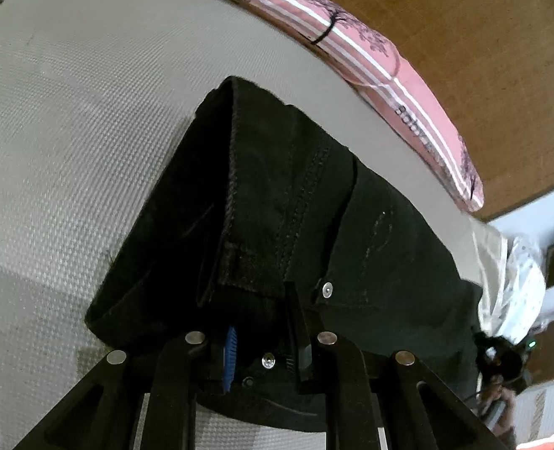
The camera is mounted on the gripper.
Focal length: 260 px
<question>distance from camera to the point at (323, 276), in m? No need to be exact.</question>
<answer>0.16</answer>
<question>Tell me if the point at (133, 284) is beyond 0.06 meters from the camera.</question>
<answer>yep</answer>
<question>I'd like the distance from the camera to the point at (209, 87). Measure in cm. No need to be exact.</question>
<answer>20</answer>
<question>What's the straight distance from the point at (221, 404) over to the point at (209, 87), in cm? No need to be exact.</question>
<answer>24</answer>
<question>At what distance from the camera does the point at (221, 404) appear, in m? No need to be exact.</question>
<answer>0.11</answer>
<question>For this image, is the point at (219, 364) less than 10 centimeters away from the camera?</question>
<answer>yep</answer>
